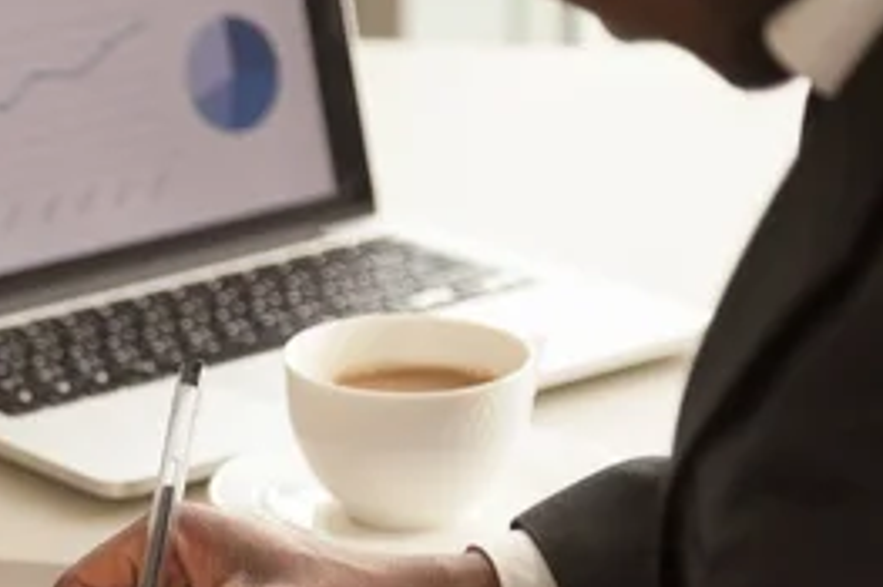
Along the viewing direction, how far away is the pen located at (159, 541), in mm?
1410 millimetres

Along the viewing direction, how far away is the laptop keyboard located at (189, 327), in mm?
1696 millimetres

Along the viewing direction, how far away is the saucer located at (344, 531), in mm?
1514 millimetres

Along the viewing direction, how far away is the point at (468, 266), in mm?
1762 millimetres

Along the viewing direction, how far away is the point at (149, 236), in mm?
1747 millimetres

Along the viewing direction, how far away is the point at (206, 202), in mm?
1760 millimetres

